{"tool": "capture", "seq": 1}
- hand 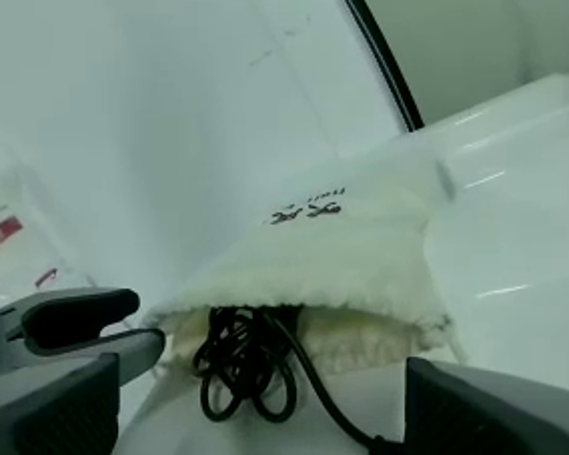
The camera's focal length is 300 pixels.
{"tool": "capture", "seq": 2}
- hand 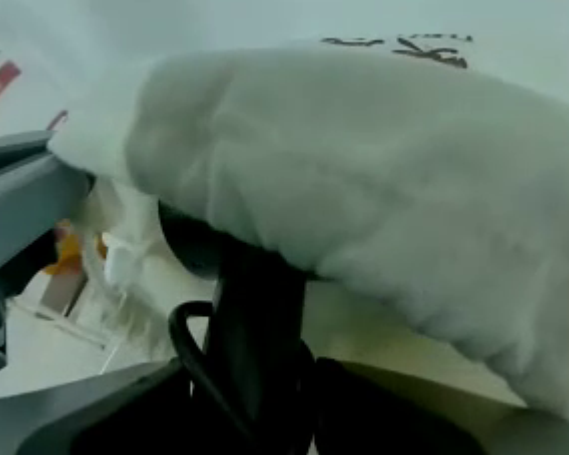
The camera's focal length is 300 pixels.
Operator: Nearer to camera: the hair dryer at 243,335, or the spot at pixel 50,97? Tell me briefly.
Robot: The hair dryer at 243,335, I think.
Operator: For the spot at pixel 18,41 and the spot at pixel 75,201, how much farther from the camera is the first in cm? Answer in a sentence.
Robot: Depth difference is 49.2cm.
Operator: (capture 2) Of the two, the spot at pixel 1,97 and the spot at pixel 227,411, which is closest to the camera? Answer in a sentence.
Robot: The spot at pixel 227,411 is closer.
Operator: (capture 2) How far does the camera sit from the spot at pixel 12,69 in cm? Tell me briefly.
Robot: Estimated at 61.9cm.
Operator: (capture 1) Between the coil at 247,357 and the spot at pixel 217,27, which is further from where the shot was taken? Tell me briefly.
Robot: the spot at pixel 217,27
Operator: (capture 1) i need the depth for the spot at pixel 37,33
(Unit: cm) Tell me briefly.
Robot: Approximately 48.0cm.
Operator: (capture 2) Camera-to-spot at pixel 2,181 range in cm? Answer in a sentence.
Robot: Its depth is about 8.8cm.
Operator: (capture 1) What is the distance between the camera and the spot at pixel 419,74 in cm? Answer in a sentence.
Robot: It's 47.1cm away.
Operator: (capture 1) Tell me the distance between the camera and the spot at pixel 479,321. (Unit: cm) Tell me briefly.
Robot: Looks like 18.9cm.
